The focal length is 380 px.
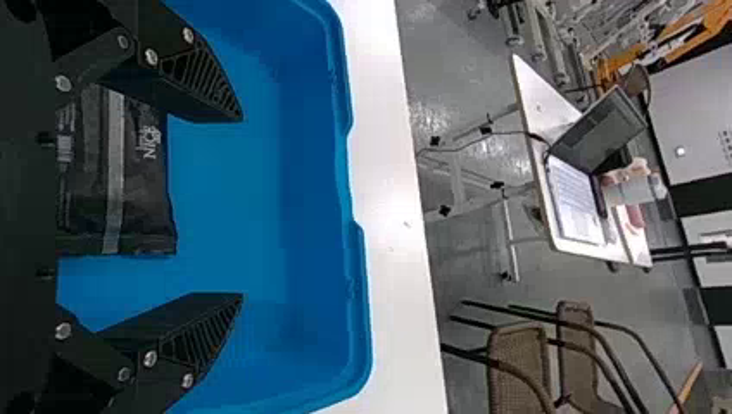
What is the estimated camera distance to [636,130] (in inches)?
45.46

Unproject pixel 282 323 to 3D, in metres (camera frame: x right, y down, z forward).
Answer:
(-0.073, 0.096, 0.303)

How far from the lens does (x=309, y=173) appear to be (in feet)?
1.039

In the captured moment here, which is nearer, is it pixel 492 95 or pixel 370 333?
pixel 370 333

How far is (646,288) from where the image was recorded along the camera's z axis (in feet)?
16.188

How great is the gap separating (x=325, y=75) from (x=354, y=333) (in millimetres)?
213

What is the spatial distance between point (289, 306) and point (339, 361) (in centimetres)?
6.8

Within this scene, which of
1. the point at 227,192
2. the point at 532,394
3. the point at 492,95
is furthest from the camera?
the point at 492,95

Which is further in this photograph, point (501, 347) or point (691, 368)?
point (691, 368)

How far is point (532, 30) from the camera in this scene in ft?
12.028

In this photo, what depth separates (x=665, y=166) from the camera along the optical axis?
8.287m

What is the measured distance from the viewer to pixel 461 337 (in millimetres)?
1755

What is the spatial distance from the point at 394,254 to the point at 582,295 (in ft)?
10.738

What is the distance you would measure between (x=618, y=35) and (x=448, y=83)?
3516 mm

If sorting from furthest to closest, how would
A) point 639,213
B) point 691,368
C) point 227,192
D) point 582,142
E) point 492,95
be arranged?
point 691,368 → point 492,95 → point 639,213 → point 582,142 → point 227,192

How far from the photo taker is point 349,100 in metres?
0.316

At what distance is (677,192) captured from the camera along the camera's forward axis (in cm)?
813.8

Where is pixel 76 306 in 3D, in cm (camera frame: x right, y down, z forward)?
(-17.1, 5.9, 21.6)

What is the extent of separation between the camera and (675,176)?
8.160m

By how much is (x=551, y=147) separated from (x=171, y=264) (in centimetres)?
99.6

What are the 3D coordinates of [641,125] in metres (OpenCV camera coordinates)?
(0.828, -0.247, 1.142)

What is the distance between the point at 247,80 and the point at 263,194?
10.7 cm

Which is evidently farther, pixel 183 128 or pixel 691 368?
pixel 691 368
